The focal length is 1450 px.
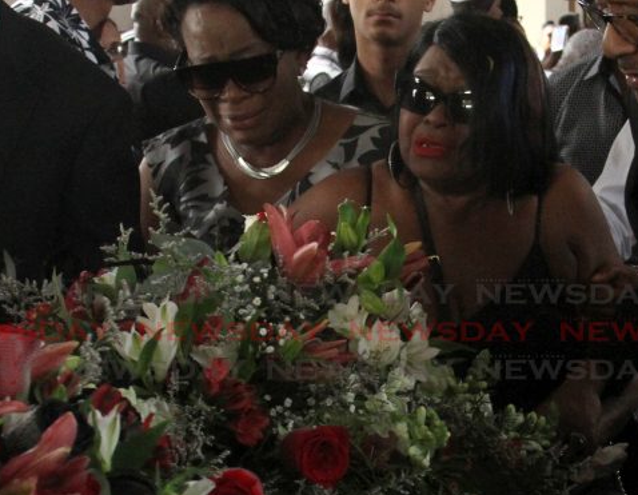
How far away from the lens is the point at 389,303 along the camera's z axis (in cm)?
219

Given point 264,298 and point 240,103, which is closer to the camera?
point 264,298

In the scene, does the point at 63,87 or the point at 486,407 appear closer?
the point at 486,407

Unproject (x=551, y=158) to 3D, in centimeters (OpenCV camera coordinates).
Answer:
(45, -17, 281)

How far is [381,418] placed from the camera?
6.54ft

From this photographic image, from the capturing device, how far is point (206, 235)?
3100mm

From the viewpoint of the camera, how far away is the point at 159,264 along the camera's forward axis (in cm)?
218

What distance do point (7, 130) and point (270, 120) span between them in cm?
60

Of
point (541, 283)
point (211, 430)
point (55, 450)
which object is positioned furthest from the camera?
point (541, 283)

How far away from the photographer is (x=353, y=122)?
326cm

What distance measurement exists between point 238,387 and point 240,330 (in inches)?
4.7

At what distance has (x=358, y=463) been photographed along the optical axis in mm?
2007

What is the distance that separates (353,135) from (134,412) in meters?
1.50

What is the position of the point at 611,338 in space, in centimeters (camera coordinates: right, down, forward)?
(54, 17, 262)

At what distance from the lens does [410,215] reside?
2.80 meters

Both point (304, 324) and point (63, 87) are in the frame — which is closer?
point (304, 324)

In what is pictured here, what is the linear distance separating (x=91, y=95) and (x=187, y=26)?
309 millimetres

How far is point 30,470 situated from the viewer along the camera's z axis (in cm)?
141

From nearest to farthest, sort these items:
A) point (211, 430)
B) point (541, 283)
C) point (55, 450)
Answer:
1. point (55, 450)
2. point (211, 430)
3. point (541, 283)

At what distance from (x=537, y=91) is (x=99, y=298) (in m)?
1.03

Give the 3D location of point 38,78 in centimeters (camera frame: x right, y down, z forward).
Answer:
(-55, -33, 289)

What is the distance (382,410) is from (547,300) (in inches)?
31.6

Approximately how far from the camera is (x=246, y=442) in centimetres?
189
